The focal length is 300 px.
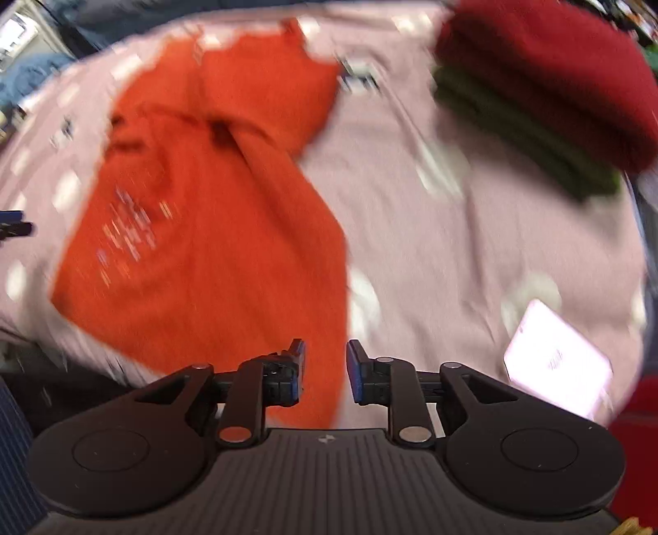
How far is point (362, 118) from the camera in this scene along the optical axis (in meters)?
0.324

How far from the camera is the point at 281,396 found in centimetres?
8.8

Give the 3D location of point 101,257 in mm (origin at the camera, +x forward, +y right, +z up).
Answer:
(296, -272, 13)

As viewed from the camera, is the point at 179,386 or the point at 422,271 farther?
the point at 422,271

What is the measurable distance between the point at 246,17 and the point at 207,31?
0.081 meters

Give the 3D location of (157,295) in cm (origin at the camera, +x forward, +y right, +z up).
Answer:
(27.6, -17.2, -2.7)

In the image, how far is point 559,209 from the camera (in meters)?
0.227

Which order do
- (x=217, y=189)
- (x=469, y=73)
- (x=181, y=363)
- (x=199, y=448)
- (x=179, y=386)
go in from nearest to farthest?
(x=199, y=448) < (x=179, y=386) < (x=469, y=73) < (x=181, y=363) < (x=217, y=189)

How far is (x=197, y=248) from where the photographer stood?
11.25 inches

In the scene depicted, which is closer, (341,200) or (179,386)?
(179,386)

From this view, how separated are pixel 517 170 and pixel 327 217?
19.5 centimetres

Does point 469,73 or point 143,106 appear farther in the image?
point 143,106

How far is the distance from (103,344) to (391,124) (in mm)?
410

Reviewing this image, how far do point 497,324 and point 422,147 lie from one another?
0.632 ft

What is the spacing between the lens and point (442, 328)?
9.50 inches

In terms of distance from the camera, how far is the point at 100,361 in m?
0.266

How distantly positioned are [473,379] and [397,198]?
0.230 metres

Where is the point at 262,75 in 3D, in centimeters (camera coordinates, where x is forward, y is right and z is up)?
(30.1, -7.6, 22.5)

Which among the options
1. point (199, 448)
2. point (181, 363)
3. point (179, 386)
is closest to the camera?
point (199, 448)

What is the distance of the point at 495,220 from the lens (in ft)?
0.813

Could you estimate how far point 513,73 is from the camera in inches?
6.32

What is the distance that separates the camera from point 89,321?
10.73 inches

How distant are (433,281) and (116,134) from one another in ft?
1.399
